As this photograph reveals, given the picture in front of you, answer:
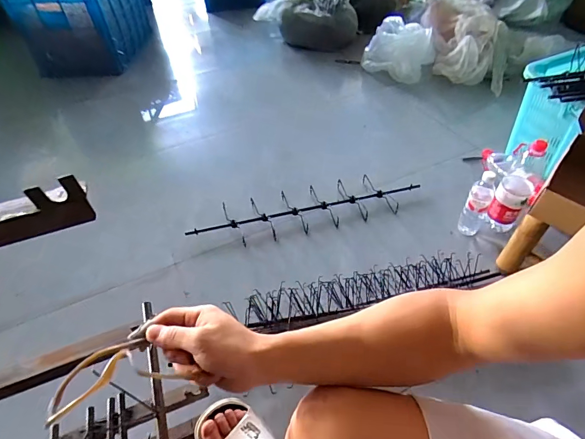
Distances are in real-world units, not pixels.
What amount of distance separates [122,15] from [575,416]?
204.2 centimetres

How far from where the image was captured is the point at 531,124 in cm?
99.5

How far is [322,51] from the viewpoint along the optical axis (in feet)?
5.42

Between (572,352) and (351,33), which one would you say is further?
(351,33)

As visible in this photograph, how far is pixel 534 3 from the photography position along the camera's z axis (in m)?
1.92

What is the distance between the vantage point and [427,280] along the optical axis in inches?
33.44

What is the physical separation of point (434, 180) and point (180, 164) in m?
0.86

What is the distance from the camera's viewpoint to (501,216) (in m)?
0.95

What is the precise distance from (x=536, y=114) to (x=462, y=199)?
294mm

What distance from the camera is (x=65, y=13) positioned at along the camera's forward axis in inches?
61.33

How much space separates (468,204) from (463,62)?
841mm

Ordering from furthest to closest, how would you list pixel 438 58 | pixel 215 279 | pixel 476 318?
pixel 438 58
pixel 215 279
pixel 476 318

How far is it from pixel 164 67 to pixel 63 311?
53.18 inches

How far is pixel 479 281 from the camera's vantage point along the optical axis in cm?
86.4

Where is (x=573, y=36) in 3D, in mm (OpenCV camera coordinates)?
(1290, -839, 1622)

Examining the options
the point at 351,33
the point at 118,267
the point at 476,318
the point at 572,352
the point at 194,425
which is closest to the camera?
the point at 572,352

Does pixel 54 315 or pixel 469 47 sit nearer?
pixel 54 315

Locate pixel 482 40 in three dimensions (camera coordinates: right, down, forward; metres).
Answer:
(0.761, -0.714, 1.425)

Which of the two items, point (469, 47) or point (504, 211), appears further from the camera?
point (469, 47)

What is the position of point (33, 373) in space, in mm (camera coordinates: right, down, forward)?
(-290, 172, 429)

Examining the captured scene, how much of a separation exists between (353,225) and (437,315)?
67.1cm

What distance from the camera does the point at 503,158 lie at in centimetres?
109.0

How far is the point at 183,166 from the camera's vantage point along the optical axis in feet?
4.35
